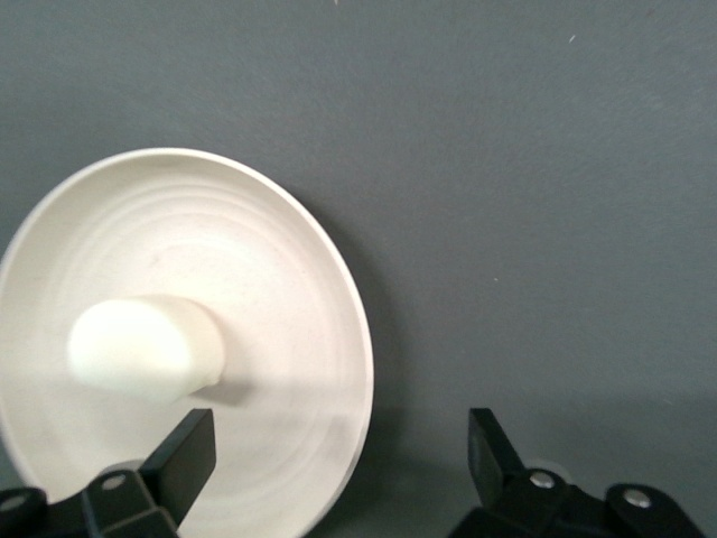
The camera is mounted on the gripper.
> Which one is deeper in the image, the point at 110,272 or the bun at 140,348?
The point at 110,272
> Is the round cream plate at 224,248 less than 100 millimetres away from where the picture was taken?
No
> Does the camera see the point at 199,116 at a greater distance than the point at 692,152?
Yes
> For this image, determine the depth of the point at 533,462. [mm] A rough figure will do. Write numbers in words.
One hundred ninety-nine millimetres
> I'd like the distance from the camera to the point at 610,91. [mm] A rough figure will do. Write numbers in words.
One hundred eighty-nine millimetres
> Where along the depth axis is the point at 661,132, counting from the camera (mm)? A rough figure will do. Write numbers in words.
One hundred eighty-seven millimetres
